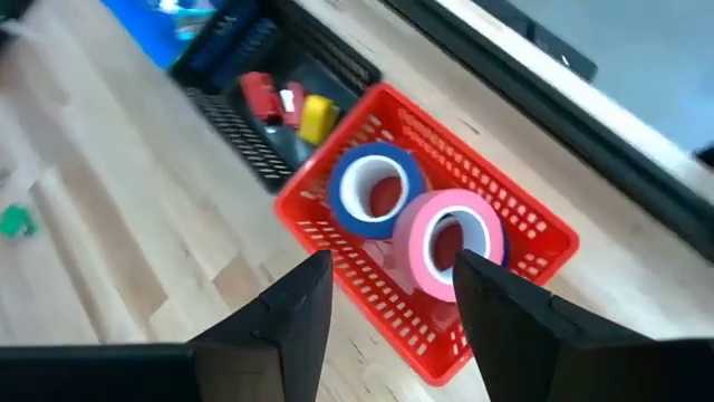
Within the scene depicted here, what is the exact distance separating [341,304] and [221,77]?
228 mm

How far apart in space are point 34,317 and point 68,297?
0.051m

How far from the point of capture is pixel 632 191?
8.82 inches

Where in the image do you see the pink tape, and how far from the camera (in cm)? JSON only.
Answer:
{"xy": [452, 240], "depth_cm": 22.6}

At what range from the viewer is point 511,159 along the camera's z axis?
25.7cm

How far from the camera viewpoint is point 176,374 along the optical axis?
0.117 feet

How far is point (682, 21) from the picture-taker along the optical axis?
0.985 meters

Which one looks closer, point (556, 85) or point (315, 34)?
point (556, 85)

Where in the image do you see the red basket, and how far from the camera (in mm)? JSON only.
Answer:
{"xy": [524, 229], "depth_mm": 229}

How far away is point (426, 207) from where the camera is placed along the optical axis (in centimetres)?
19.6

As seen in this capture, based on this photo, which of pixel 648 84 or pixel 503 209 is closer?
pixel 503 209

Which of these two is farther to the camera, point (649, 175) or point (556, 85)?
point (556, 85)

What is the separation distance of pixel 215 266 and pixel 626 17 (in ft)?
4.211

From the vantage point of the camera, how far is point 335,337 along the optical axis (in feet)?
0.905

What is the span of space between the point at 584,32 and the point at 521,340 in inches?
50.34

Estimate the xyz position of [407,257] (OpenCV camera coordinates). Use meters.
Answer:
(0.025, 0.031, 0.197)

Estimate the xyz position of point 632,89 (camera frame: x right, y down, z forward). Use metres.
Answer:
(0.750, -0.308, 0.989)

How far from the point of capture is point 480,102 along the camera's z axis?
27.1 cm

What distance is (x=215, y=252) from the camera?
32.2 cm
